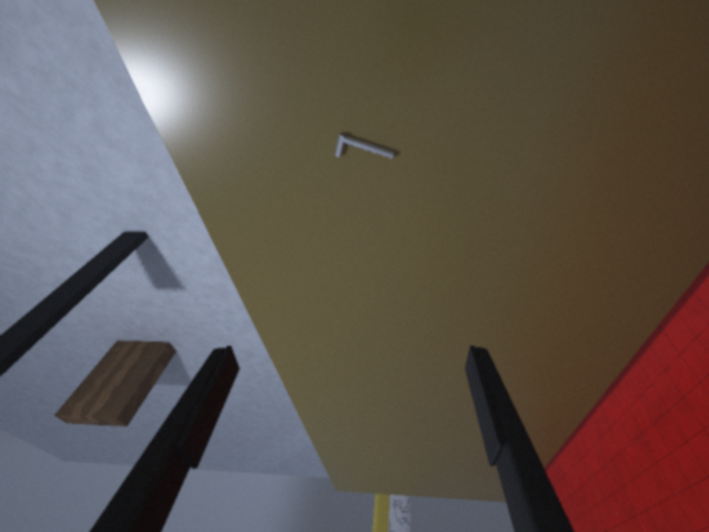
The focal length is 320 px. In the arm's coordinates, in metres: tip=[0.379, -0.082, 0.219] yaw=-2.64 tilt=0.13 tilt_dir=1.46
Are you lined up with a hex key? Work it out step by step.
Hex key: pixel (360, 144)
Going straight down, the gripper lands at: (390, 128)
Error right in the image: about -0.030 m
Error up in the image: about -0.015 m
Image right, in the arm's axes = (cos(yaw), sin(yaw)) = (cos(-2.64), sin(-2.64)) = (-0.877, -0.481)
Image up, in the arm's axes = (-sin(yaw), cos(yaw)) = (0.481, -0.877)
Move = error right * image right + error up * image up = -0.030 * (-0.877, -0.481) + (-0.015) * (0.481, -0.877) = (0.019, 0.028) m
Target = tip + move = (0.379, -0.082) + (0.019, 0.028) = (0.398, -0.054) m
Length of the move = sqrt(0.019^2 + 0.028^2) = 0.034 m
Lined up (within 0.02 m)? 0.034 >= 0.02, so no
